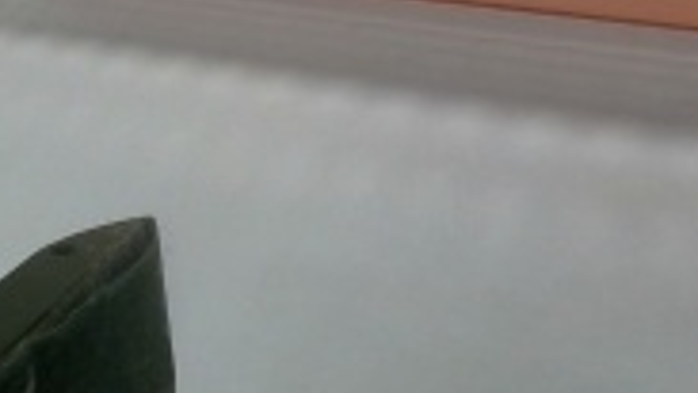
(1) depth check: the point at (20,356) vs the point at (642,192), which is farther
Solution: the point at (642,192)
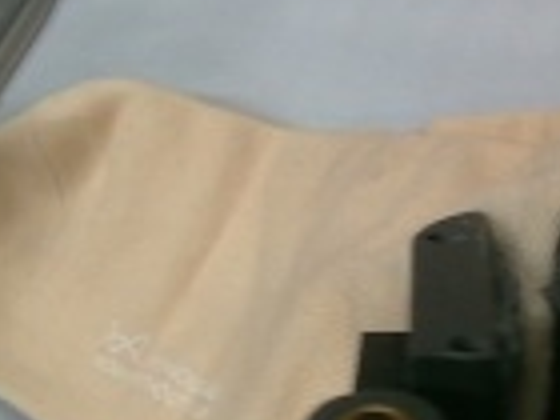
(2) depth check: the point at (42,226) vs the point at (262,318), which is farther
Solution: the point at (42,226)
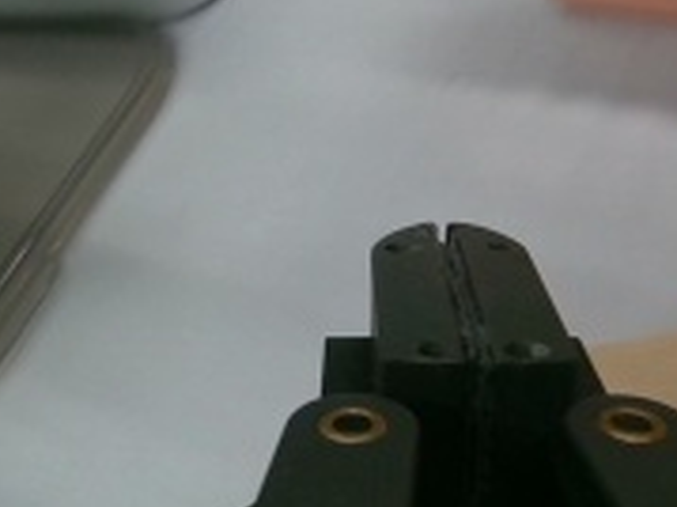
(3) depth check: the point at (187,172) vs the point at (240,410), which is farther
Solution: the point at (187,172)
